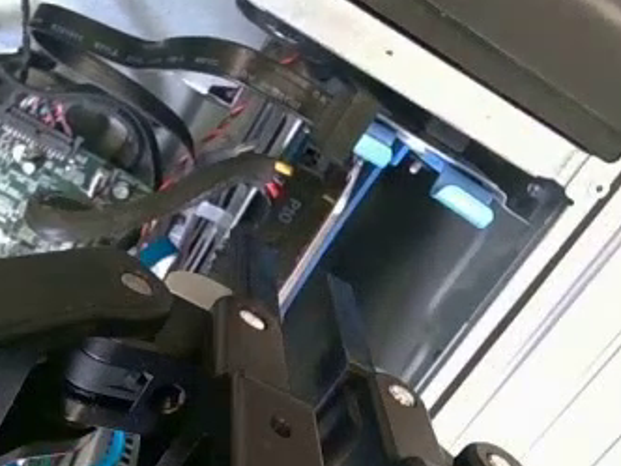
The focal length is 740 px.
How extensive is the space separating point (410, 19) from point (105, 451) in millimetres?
192

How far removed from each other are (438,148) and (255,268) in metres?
0.07

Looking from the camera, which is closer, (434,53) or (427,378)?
(434,53)

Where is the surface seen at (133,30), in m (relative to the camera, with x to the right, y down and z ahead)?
(-0.056, -0.063, 0.237)

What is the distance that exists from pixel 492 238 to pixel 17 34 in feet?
0.73

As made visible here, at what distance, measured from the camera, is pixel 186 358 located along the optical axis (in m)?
0.11

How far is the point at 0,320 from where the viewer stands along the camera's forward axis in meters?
0.09

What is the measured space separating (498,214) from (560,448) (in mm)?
252

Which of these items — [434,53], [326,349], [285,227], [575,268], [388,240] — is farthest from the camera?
[575,268]

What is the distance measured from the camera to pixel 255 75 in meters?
0.15

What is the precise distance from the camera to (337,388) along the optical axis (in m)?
0.13

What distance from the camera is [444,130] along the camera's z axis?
189 millimetres

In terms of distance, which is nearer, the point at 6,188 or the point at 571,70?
the point at 571,70

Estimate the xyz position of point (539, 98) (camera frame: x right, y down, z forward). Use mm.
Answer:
(52, -30, 178)

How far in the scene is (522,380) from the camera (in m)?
0.39

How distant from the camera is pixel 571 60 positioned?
0.18 meters

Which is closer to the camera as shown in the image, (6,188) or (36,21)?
(36,21)

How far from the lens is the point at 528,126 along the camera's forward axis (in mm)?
181

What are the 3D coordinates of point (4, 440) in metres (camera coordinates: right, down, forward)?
(-0.042, 0.028, 0.096)

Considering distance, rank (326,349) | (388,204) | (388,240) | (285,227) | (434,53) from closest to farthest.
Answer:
(326,349), (434,53), (285,227), (388,240), (388,204)

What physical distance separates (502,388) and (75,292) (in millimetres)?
334

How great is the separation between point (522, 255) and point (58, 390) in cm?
13.4

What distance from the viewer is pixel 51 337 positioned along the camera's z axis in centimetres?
9.2
